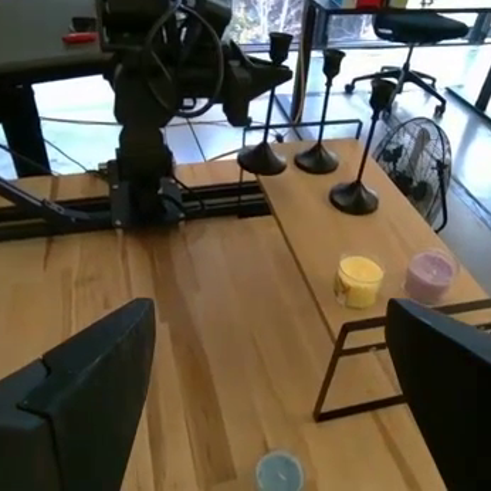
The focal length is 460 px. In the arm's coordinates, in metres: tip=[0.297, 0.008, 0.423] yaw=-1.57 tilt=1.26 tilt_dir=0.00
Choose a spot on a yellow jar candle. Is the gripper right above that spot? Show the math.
Yellow jar candle: at (358, 280)
Where the gripper would land: below the image
Offset right in the image ~ 0.120 m
Offset up in the image ~ 0.279 m
Image right, in the arm's axes = (cos(yaw), sin(yaw)) = (cos(-1.57), sin(-1.57)) = (0.001, -1.000)
Image up, in the arm's axes = (-sin(yaw), cos(yaw)) = (1.000, 0.001)
Move = offset right * image right + offset up * image up = 0.120 * (0.001, -1.000) + 0.279 * (1.000, 0.001) = (0.279, -0.120) m
New position = tip + move = (0.297, 0.008) + (0.279, -0.120) = (0.576, -0.112) m
Distance to move = sqrt(0.279**2 + (-0.120)**2) = 0.304 m
Lined up (within 0.02 m)? 0.304 >= 0.02, so no
